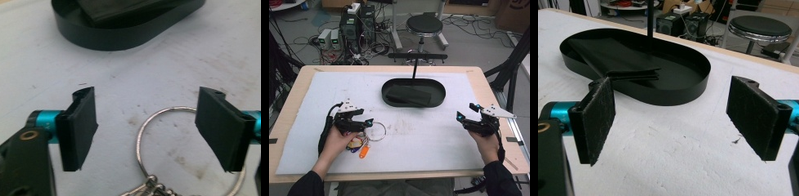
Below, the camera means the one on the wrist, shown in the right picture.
What's the depth of the black oval tray at pixel (680, 94) in this frame? Roughly is fine.
~25 centimeters
Of the surface at (723, 79) and the surface at (664, 33), which one is farther from the camera?
The surface at (664, 33)
What distance separates the surface at (766, 178) from the camera? Roughly is fine.
~19 centimeters
